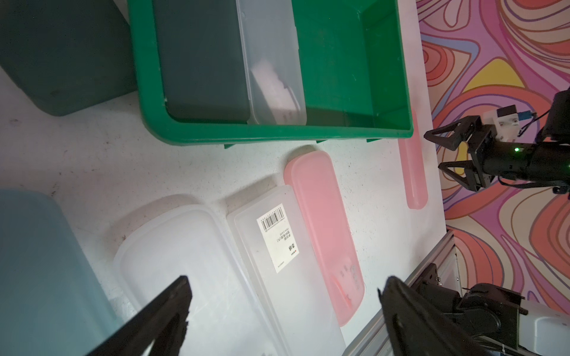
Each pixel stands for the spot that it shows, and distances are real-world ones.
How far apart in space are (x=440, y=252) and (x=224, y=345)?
0.602 metres

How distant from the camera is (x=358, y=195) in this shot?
0.329 m

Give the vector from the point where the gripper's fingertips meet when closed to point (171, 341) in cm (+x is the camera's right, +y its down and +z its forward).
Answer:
(-4.7, 1.3, -1.4)

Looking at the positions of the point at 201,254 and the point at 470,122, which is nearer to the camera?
the point at 201,254

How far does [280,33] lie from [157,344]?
258 mm

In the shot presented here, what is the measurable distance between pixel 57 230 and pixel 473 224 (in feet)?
2.758

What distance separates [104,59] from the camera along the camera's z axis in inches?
4.98

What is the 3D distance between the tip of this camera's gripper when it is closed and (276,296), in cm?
11.6

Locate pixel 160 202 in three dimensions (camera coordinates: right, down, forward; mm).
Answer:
(-100, 21, 160)

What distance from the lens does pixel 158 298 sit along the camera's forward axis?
0.255 feet

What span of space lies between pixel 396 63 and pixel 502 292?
41.1cm

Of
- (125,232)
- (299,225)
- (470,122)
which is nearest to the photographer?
(125,232)

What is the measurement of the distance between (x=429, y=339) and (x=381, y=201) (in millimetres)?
334

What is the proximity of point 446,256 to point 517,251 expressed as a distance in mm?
165

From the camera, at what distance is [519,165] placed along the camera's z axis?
32.6cm

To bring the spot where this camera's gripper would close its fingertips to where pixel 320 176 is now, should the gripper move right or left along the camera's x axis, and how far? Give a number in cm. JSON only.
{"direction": "right", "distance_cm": 4.4}

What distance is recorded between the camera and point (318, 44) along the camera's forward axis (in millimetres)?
289

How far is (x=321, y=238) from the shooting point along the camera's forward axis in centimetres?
24.6

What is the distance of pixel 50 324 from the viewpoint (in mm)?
110

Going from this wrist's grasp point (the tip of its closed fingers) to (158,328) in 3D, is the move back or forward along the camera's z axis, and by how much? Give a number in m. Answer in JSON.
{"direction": "back", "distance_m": 0.022}

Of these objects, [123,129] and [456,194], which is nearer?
[123,129]

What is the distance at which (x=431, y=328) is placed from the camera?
64 millimetres

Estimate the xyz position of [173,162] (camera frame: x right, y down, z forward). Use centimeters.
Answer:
(-9.5, -1.0, 16.8)

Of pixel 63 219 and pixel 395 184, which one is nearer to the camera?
pixel 63 219

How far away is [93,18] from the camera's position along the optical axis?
125mm

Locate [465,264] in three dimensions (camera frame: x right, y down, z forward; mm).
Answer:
(557, 261, 615)

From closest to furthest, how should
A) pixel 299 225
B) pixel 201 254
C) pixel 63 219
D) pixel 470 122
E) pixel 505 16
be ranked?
pixel 63 219
pixel 201 254
pixel 299 225
pixel 470 122
pixel 505 16
